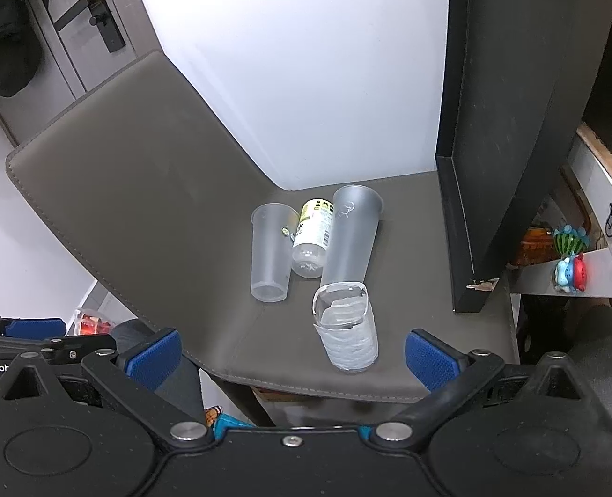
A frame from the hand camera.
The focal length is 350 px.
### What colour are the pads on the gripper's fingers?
Blue

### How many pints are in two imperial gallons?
There are 16 pints in two imperial gallons.

### Distance from the point @ (512,124) to the small bottle @ (311,237)?
33.4 cm

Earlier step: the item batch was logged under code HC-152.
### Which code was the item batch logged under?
HC-152

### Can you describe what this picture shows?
A gripper with blue pads is facing a grey-brown chair that holds some translucent plastic cups, a small bottle with a yellow and white label, and a whitish cup-shaped item.

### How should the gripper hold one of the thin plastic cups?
Gently, without squeezing hard

